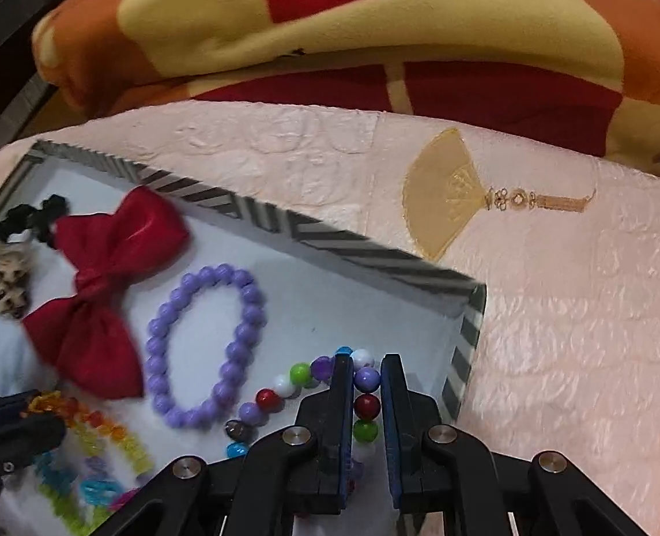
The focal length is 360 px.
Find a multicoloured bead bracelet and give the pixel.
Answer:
(293,385)

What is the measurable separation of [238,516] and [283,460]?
18mm

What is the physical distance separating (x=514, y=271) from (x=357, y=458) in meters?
0.114

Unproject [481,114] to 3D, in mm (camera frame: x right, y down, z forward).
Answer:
(87, -91, 181)

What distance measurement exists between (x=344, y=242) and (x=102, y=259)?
12.2 centimetres

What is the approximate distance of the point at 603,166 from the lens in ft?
0.532

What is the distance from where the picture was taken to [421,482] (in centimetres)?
6.5

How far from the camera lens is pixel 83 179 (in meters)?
0.210

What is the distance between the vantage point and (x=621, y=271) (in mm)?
149

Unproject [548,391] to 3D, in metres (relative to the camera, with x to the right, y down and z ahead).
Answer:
(0.097, 0.056, 0.131)

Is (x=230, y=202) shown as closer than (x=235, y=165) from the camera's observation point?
Yes

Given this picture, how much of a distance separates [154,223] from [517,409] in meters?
0.191

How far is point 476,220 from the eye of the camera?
6.66 inches

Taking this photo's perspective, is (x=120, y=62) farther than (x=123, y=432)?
Yes

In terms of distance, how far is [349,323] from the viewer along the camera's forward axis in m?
0.151

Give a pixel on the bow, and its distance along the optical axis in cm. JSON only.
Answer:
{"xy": [102, 293], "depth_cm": 14.8}

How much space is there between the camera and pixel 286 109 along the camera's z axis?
0.184 meters

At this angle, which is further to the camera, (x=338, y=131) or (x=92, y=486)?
(x=338, y=131)

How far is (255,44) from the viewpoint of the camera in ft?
0.576

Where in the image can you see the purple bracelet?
(206, 345)
